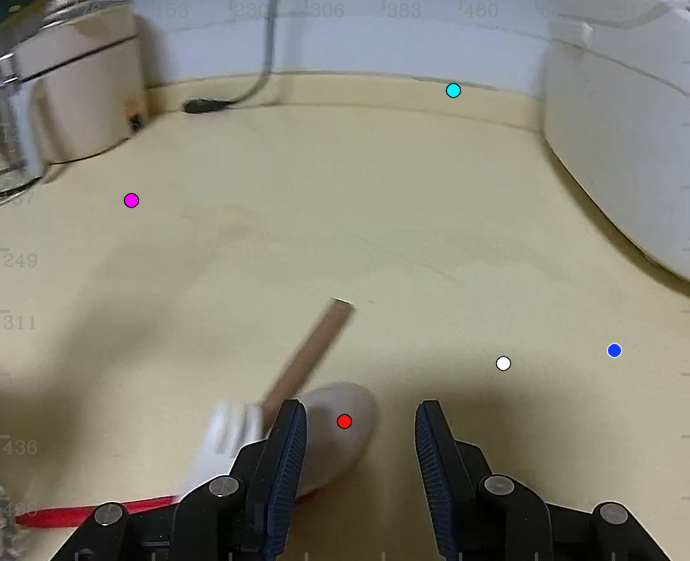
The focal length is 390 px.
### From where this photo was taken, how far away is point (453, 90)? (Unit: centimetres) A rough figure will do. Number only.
44

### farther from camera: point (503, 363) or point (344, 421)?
point (503, 363)

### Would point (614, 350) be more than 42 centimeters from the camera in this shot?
No.

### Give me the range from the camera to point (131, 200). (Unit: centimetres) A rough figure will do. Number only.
30

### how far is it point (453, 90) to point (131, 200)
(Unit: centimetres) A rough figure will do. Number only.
38

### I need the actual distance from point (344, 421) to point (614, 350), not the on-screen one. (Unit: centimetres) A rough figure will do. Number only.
15

